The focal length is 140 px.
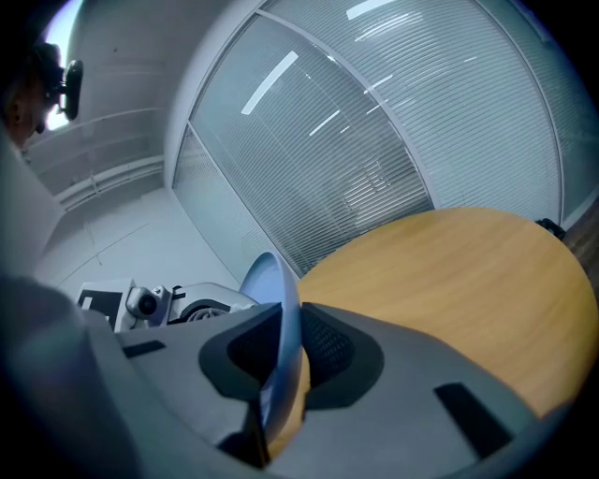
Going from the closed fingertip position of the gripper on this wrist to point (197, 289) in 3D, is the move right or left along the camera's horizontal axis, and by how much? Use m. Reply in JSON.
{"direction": "left", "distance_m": 0.098}

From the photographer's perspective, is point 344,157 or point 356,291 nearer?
point 356,291

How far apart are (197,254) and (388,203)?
219.3cm

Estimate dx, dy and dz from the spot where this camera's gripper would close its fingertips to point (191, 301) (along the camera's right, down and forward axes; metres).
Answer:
(-0.098, 0.012, 0.005)

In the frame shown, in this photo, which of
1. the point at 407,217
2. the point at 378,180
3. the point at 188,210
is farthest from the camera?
the point at 188,210

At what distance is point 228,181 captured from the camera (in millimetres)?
1054

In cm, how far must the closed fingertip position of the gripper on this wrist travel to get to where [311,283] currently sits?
58.2

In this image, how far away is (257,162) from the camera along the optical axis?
2.869ft

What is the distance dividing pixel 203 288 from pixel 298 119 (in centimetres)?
86.6

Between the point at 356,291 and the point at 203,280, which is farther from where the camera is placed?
the point at 203,280

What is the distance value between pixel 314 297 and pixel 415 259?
1.262ft

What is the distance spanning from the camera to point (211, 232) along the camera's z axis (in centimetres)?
154.8

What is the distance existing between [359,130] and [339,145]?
0.127 meters

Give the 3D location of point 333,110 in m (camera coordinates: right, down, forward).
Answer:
(0.172, -0.619, 0.558)

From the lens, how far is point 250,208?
1.098m

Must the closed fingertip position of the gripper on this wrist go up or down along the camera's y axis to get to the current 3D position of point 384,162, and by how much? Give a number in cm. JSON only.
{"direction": "up", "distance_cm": 41.3}

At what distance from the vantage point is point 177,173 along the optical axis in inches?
53.49

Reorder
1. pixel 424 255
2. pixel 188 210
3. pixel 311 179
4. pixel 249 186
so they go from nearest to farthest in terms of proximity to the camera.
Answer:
pixel 424 255
pixel 311 179
pixel 249 186
pixel 188 210

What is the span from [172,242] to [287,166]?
193.0cm

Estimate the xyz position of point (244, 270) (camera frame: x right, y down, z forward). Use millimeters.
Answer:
(-652, 426, 1615)

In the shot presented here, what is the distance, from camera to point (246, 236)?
4.188 feet

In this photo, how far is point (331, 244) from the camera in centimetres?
94.6

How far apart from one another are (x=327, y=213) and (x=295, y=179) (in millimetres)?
289

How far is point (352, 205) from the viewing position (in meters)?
0.765

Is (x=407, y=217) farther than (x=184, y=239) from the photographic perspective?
No

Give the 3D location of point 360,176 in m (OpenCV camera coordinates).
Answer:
(0.322, -0.309, 0.672)

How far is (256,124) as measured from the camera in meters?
0.741
